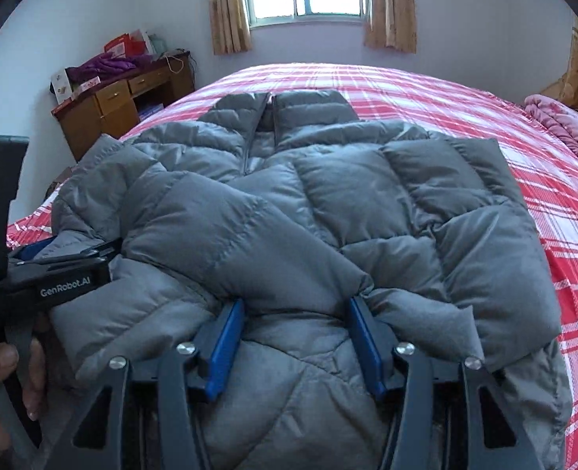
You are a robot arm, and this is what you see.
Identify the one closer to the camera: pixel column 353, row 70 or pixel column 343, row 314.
pixel column 343, row 314

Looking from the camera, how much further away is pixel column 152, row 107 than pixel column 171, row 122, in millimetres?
roughly 1229mm

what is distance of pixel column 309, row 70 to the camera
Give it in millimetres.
roughly 758mm

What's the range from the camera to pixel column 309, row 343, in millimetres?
roughly 93mm

